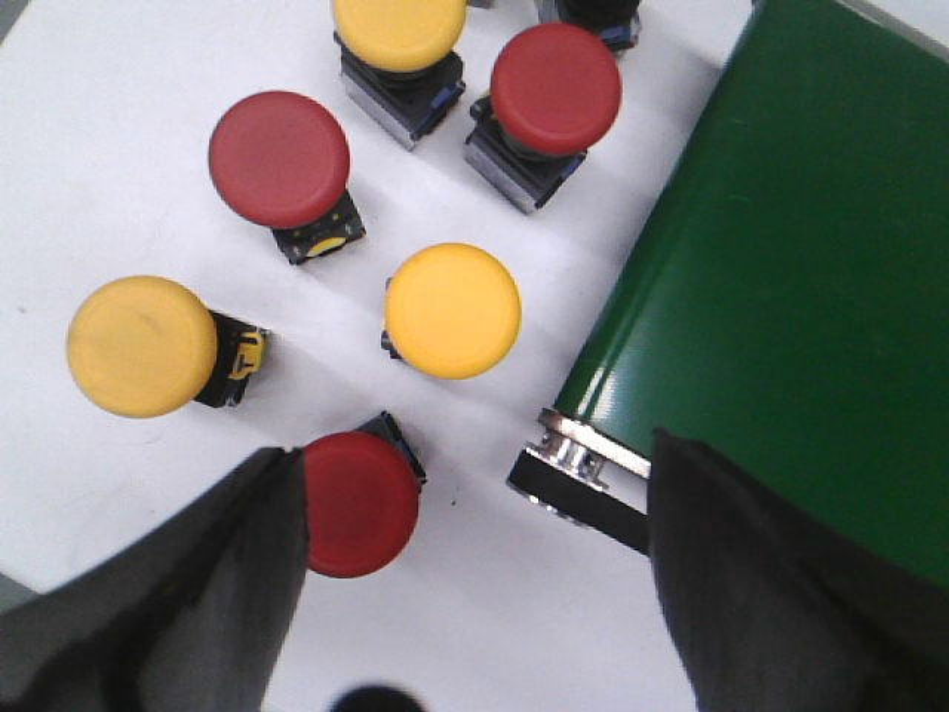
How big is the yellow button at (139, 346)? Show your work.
Physical size ~ 3.8 cm
Endpoints: (67, 346), (215, 346)
Size in pixels = 215 - 67 = 148 px
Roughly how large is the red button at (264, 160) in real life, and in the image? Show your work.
Physical size ~ 3.8 cm
Endpoints: (209, 160), (349, 160)
Size in pixels = 349 - 209 = 140 px
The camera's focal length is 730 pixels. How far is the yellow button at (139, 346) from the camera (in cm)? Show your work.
Depth = focal length * physical size / size in pixels = 730 * 3.8 / 148 = 18.7 cm
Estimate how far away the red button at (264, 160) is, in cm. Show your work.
Depth = focal length * physical size / size in pixels = 730 * 3.8 / 140 = 19.8 cm
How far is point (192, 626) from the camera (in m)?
0.075
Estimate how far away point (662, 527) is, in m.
0.117
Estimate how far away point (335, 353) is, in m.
0.277
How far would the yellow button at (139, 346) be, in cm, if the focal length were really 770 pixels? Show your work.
Depth = focal length * physical size / size in pixels = 770 * 3.8 / 148 = 19.8 cm
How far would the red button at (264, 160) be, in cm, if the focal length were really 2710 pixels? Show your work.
Depth = focal length * physical size / size in pixels = 2710 * 3.8 / 140 = 73.6 cm
